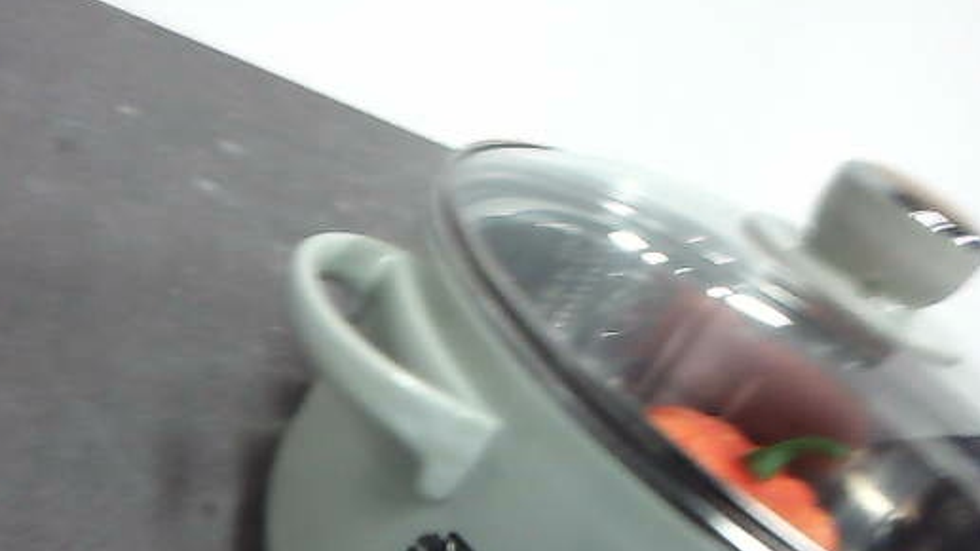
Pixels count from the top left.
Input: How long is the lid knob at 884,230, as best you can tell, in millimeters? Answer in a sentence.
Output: End to end, the lid knob at 884,230 spans about 42 millimeters.
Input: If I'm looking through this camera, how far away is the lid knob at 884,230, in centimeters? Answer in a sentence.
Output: The lid knob at 884,230 sits 22.3 centimeters from the camera.
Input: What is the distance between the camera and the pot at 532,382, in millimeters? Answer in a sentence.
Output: Relative to the camera, the pot at 532,382 sits at a depth of 181 millimeters.
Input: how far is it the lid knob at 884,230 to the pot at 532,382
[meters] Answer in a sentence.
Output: The estimated distance from the pot at 532,382 to the lid knob at 884,230 is 0.111 meters.
